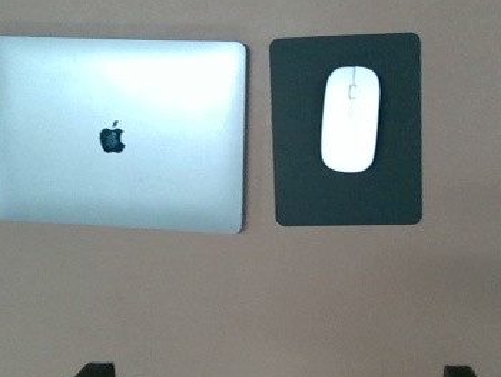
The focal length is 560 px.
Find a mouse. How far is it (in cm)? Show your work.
Position in the image: (352, 88)
Opposite edges: (346, 172), (354, 67)
Size in pixels = √((354 − 346)² + (172 − 67)²) = 105 px
Actual size ≈ 11.3 cm
Depth = focal length × actual size / size in pixels = 560 × 11.3 / 105 = 60.3 cm
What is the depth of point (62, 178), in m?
0.639
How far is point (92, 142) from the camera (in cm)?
63.0
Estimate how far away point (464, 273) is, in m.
0.623
